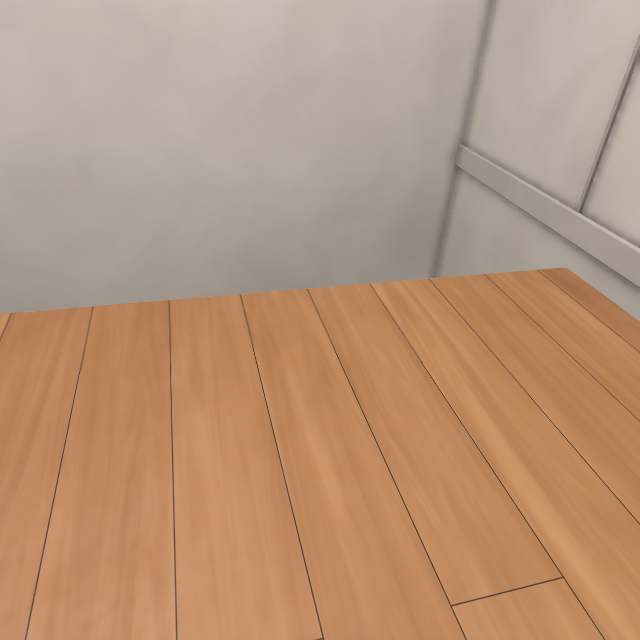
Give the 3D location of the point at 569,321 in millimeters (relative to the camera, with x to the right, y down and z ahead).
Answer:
(430, 3, 869)

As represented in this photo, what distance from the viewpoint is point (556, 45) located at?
1.20m

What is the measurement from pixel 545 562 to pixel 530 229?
1.04 metres

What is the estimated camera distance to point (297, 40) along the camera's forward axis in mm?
1349

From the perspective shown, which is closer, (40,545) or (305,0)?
(40,545)

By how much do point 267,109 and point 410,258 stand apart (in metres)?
0.73

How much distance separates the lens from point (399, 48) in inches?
56.09

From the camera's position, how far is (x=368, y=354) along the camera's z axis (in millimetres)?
760

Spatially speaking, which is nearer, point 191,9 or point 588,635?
point 588,635

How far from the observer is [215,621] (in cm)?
43.6

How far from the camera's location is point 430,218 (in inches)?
69.41

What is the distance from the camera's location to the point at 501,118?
4.676 ft

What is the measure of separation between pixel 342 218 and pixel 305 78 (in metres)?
0.45

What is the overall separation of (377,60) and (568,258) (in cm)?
76.0

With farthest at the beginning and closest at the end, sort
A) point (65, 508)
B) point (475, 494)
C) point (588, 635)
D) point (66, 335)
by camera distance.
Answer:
point (66, 335)
point (475, 494)
point (65, 508)
point (588, 635)

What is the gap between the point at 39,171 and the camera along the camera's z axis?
1.37 m

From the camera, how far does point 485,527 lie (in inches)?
20.73

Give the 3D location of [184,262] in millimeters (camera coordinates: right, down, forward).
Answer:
(-436, -185, 1623)

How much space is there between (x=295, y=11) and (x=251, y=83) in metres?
0.21

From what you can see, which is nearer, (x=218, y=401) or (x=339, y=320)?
(x=218, y=401)

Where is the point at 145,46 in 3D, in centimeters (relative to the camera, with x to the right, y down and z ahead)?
(-43.9, -68.9, 127.0)

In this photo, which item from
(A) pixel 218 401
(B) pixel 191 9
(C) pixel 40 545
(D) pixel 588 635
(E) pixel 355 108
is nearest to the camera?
(D) pixel 588 635

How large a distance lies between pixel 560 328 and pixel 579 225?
0.43 metres
